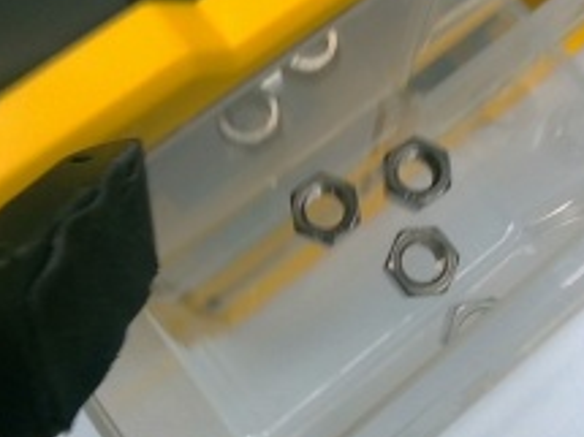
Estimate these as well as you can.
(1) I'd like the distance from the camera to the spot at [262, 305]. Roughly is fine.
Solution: 41 centimeters
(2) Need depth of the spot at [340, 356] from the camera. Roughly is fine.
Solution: 40 centimeters
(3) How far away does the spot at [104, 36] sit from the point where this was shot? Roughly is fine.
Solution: 10 centimeters
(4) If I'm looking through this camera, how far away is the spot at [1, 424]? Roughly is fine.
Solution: 7 centimeters
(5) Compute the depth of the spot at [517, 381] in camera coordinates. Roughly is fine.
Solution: 39 centimeters
